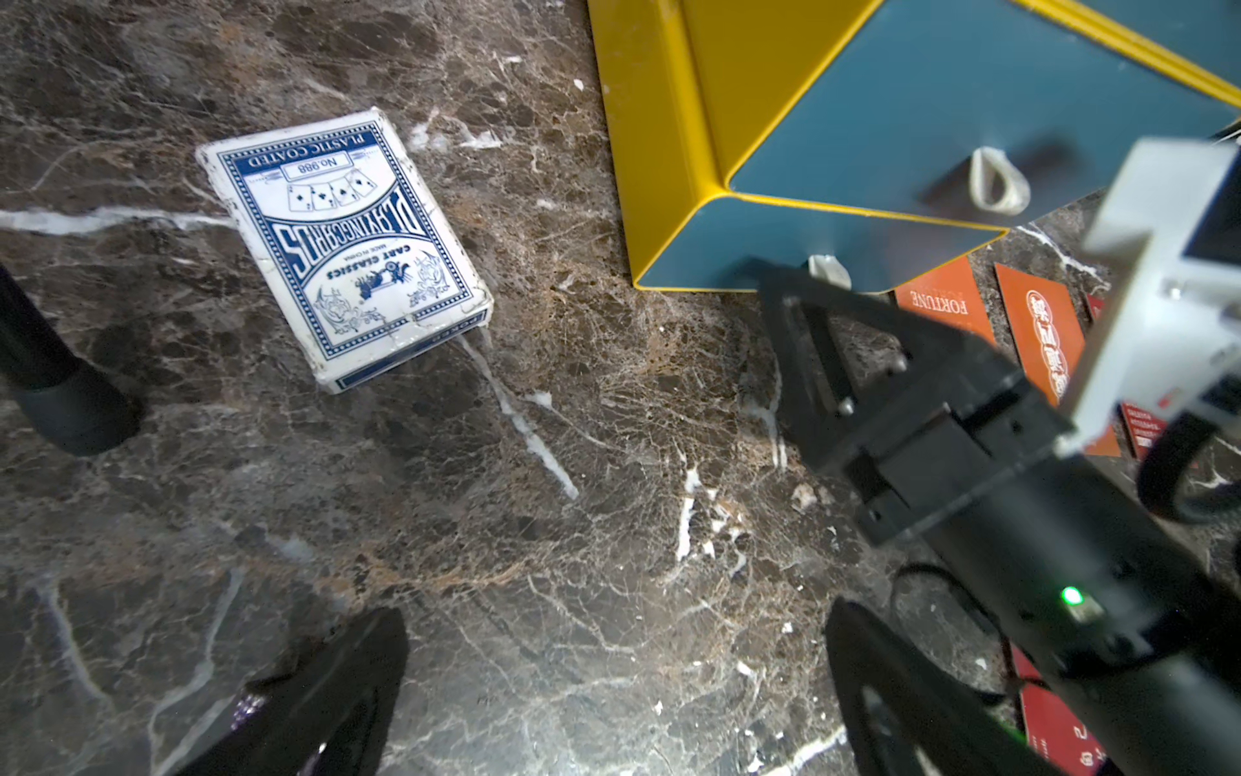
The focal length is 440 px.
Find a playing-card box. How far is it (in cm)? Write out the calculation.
Location: (343, 248)
Opposite edges: (290, 127), (414, 356)
Span in the image = sqrt((414 - 290)^2 + (356 - 127)^2) = 260 px
Physical span ≈ 9.4 cm
Distance = focal length * physical span / span in the image = 440 * 9.4 / 260 = 15.9 cm
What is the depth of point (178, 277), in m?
0.155
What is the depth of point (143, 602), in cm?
13.0
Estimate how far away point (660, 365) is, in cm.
21.7
